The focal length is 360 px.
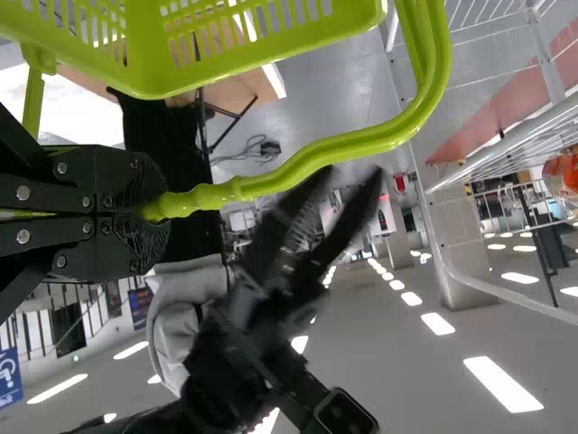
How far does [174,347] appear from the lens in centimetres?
125.5

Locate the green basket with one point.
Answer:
(145, 54)

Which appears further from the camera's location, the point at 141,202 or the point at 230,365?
the point at 230,365

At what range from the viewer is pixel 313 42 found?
329 mm

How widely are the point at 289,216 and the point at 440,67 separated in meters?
0.124

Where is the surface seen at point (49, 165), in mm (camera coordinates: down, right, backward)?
(-18, -92, -135)

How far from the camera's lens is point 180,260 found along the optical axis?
1.461 m

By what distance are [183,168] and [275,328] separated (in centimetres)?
135.7

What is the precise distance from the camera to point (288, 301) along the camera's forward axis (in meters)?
0.287

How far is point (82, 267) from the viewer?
0.491ft

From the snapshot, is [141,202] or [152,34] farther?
[152,34]

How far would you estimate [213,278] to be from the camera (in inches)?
59.00

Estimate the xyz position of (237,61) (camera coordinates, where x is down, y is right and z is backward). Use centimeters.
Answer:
(-15.0, -5.0, -35.1)

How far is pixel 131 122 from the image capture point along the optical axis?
1.476 m

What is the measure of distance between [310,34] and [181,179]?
4.234 ft

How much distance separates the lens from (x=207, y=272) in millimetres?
1488

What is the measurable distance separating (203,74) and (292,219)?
211 mm
